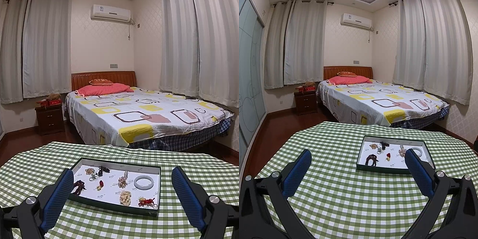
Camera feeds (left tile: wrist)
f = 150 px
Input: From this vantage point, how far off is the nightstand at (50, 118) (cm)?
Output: 218.4 centimeters
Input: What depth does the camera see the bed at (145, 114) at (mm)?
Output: 1094 millimeters
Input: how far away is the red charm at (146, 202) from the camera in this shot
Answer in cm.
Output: 36.9 centimeters
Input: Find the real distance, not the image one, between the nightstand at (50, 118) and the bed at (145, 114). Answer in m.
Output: 1.705 meters
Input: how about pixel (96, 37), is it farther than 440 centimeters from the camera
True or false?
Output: false
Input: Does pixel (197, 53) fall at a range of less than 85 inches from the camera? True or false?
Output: true
